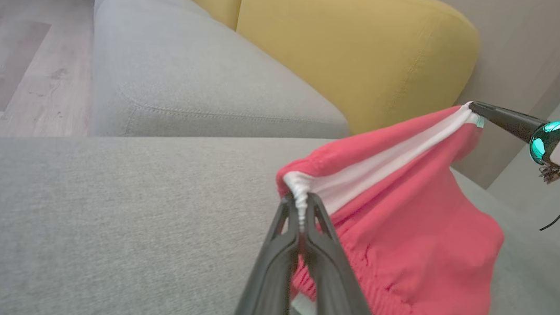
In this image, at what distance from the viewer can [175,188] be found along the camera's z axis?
21.8 centimetres

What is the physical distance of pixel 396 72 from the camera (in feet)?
2.15

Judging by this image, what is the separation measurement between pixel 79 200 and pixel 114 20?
0.84m

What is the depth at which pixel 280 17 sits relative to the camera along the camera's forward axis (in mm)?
1097

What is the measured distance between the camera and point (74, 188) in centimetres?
19.1

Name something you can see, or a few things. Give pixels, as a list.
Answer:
- garment (414,232)

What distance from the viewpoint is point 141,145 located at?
0.27m

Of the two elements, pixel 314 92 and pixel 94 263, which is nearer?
pixel 94 263

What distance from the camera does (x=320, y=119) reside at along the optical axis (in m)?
0.63

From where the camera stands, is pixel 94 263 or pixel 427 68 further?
pixel 427 68

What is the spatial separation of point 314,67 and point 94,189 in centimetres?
82.2

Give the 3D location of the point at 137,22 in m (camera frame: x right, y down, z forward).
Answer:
(-0.407, -0.387, 0.787)

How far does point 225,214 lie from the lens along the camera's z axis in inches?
7.98

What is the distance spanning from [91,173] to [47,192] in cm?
3.3

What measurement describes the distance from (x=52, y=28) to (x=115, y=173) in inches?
78.72

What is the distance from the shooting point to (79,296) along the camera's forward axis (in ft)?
0.42

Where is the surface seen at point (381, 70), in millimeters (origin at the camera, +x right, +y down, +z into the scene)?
(271, -231, 683)

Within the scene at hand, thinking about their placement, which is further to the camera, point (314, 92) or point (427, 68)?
point (314, 92)
